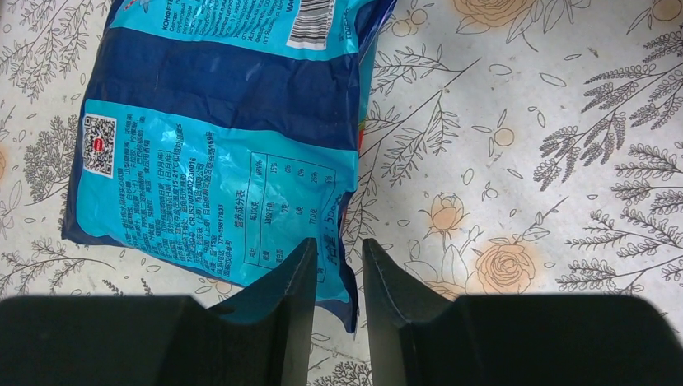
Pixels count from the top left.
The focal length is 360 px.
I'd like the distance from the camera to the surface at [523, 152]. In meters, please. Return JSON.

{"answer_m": 0.170}

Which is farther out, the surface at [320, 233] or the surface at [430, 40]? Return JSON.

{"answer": "surface at [430, 40]"}

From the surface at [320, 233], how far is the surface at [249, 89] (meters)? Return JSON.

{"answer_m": 0.070}

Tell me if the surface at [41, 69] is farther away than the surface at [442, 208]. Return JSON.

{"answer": true}

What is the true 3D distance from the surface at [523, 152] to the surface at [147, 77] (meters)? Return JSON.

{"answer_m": 0.183}

